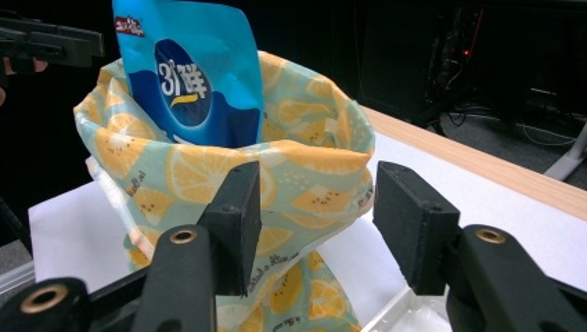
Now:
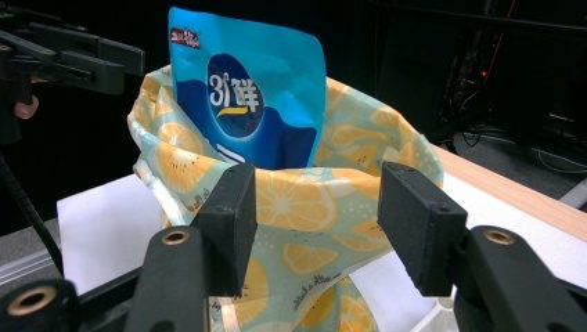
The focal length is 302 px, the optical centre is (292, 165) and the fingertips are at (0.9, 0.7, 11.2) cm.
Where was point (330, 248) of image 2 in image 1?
[282, 226]
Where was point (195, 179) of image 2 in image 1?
[132, 163]
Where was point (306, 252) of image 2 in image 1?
[261, 232]
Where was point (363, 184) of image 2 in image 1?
[293, 153]
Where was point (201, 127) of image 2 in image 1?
[156, 119]
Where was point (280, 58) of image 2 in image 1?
[217, 38]
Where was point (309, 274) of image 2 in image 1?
[264, 255]
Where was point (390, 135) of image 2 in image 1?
[331, 107]
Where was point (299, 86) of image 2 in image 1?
[239, 65]
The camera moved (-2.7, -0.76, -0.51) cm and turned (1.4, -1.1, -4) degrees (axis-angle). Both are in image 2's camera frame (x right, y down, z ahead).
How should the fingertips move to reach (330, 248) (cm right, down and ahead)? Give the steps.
In image 1: (282, 226)
Lens distortion: small
Without the rotation = (282, 226) rotated by (-1.4, 1.1, 4) degrees = (283, 233)
Parallax in x = 283 - 330 = -47 px
Pixels from centre = 283 - 292 = -9 px
Depth = (focal length · move right - pixels from centre · move ahead) / parallax = (302 · (-2.7) - (-9) · (-0.51)) / (-47) = (-815.4 - 4.59) / (-47) = -819.99 / (-47) = 17.4 cm
Right of the camera = (x - centre x) · depth / focal length = (330 - 292) · 17.4 / 302 = 2.2 cm
Down from the camera = (y - centre y) · depth / focal length = (248 - 165) · 17.4 / 302 = 4.8 cm
From the fingertips = (right, down, depth) - fingertips = (2.2, 4.8, 17.4) - (0.9, 0.7, 11.2) = (1.3, 4.1, 6.2) cm
Would closing now pinch that exact spot? no
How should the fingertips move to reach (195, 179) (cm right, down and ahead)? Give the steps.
In image 1: (132, 163)
Lens distortion: small
Without the rotation = (132, 163) rotated by (-1.4, 1.1, 4) degrees = (140, 160)
Parallax in x = 140 - 195 = -55 px
Pixels from centre = 140 - 292 = -152 px
Depth = (focal length · move right - pixels from centre · move ahead) / parallax = (302 · (-2.7) - (-152) · (-0.51)) / (-55) = (-815.4 - 77.52) / (-55) = -892.92 / (-55) = 16.2 cm
Right of the camera = (x - centre x) · depth / focal length = (195 - 292) · 16.2 / 302 = -5.2 cm
Down from the camera = (y - centre y) · depth / focal length = (179 - 165) · 16.2 / 302 = 0.8 cm
From the fingertips = (right, down, depth) - fingertips = (-5.2, 0.8, 16.2) - (0.9, 0.7, 11.2) = (-6.1, 0.1, 5.0) cm
Would closing now pinch that exact spot? no
